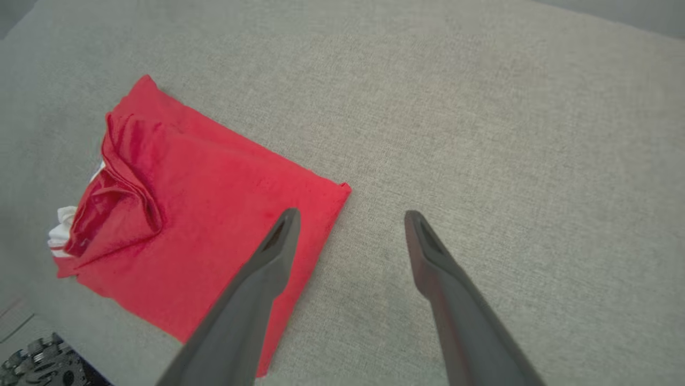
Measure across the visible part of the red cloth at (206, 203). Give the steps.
True size ~ 16.1 cm
Opposite edges: (146, 320), (242, 136)
Size in the image = sqrt((242 - 146)**2 + (320 - 136)**2) = 208 px
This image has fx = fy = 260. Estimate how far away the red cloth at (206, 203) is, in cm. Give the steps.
Depth = focal length * true size / size in the image = 260 * 16.1 / 208 = 20.1 cm
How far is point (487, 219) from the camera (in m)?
0.187
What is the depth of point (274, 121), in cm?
23.4
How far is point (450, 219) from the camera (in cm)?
19.0
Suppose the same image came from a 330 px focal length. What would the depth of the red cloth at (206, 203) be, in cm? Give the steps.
Depth = focal length * true size / size in the image = 330 * 16.1 / 208 = 25.5 cm
